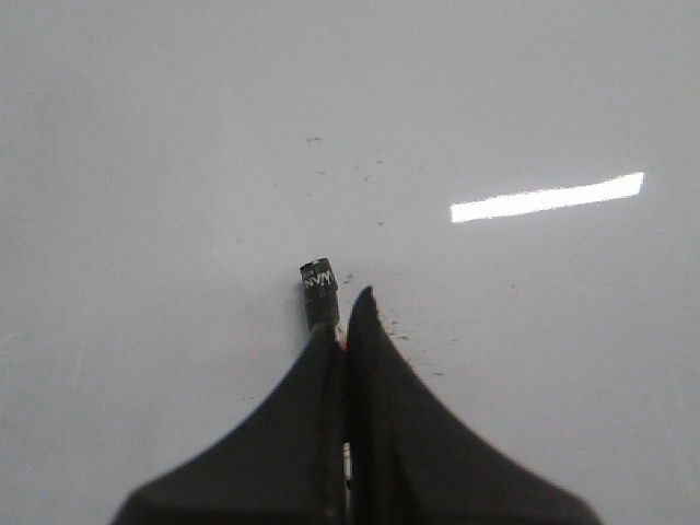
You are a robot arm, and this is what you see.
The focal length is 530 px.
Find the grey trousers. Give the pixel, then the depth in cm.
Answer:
No grey trousers in this image
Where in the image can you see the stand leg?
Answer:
Not visible
